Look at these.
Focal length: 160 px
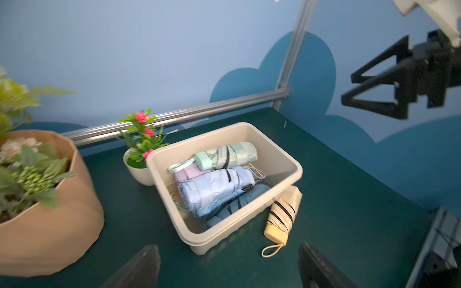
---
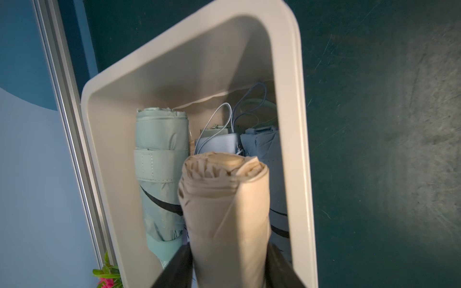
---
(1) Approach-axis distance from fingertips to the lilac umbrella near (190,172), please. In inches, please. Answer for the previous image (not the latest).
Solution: 9.2
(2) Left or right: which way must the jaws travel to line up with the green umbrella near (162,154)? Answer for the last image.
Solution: left
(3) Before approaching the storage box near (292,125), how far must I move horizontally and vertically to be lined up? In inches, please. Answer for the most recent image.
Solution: 1.4 right, 2.5 up
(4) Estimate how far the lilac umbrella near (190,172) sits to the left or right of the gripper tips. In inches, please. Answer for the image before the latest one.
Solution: 3.2 left
